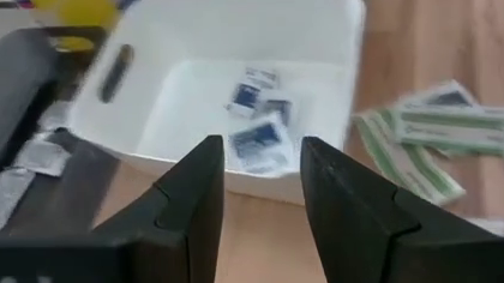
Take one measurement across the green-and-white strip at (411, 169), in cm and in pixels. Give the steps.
Real size ~ 8.2 cm
Opposite edges: (360, 114), (443, 203)
Size in the image = sqrt((443 - 360)**2 + (203 - 114)**2) = 122 px
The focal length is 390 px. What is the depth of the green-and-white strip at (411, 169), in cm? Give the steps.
Depth = focal length * real size / size in the image = 390 * 8.2 / 122 = 26.2 cm
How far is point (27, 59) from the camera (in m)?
0.386
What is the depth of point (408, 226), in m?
0.061
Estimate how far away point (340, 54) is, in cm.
31.0
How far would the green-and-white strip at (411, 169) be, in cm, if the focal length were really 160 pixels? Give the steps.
Depth = focal length * real size / size in the image = 160 * 8.2 / 122 = 10.8 cm
